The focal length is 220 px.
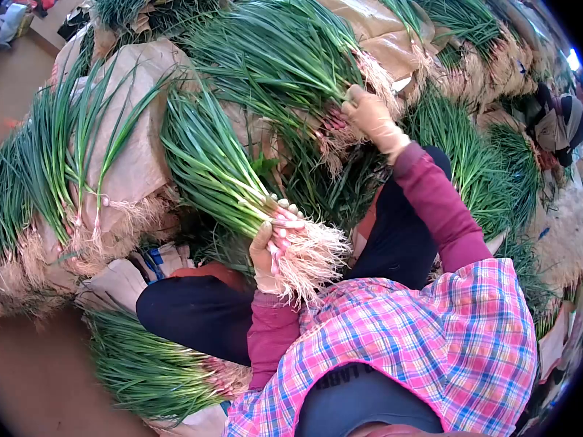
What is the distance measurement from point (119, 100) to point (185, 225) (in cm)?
42.6

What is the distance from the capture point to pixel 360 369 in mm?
217

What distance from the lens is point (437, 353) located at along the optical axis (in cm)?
17.1

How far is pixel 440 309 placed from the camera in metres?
0.232

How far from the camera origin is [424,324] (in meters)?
0.220

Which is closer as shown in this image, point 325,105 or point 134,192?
point 134,192

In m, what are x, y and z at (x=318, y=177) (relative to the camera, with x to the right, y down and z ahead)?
(0.073, -0.110, 0.593)

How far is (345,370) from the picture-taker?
22.5 centimetres

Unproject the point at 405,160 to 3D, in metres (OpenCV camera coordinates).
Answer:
(0.197, -0.096, 0.339)

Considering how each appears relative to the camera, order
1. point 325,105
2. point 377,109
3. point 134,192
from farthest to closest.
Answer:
1. point 325,105
2. point 134,192
3. point 377,109

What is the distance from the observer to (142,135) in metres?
0.437

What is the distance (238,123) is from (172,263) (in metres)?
0.460

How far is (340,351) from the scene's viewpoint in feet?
0.802

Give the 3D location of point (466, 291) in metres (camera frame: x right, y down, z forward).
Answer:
(0.219, 0.091, 0.204)

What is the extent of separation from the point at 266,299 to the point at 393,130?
14.55 inches

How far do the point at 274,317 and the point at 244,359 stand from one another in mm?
122

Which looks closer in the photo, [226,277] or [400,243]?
[400,243]

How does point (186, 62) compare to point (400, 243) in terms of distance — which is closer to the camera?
point (400, 243)

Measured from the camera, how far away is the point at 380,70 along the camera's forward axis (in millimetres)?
418

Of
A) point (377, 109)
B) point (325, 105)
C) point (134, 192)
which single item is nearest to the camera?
point (377, 109)

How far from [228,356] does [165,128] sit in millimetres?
598

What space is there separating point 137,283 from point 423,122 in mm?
1051

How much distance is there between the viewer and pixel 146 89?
18.03 inches
